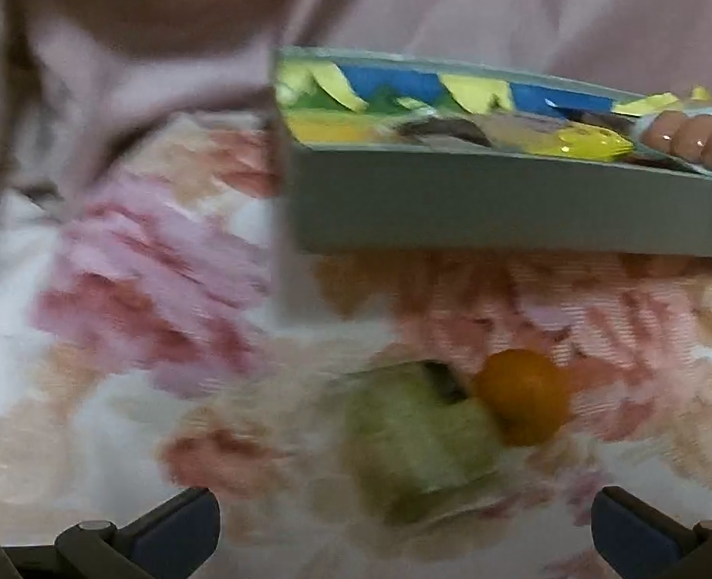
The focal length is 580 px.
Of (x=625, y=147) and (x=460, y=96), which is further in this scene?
(x=460, y=96)

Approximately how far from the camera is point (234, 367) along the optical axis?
0.713 feet

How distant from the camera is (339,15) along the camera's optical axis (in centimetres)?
46.2

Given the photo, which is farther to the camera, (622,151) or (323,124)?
(323,124)

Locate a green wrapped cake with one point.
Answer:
[423,447]

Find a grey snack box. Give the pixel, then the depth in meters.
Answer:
(477,208), 0.180 meters

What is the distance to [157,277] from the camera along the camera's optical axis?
8.62 inches

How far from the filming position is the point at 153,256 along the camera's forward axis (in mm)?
222

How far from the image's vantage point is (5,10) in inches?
9.13

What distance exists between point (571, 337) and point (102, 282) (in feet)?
0.64

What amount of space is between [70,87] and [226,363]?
185mm

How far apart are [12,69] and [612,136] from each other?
30.5 centimetres

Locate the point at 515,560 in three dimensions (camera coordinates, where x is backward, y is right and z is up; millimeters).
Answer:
(-161, 49, -84)

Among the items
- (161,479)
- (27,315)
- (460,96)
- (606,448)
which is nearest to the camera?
(161,479)

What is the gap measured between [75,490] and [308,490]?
81 millimetres

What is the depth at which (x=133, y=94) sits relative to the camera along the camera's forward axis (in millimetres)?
306

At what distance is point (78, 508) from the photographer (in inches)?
6.50

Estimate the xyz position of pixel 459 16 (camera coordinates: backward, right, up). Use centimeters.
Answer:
(-47.5, 8.8, 24.9)

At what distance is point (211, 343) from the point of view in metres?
0.22
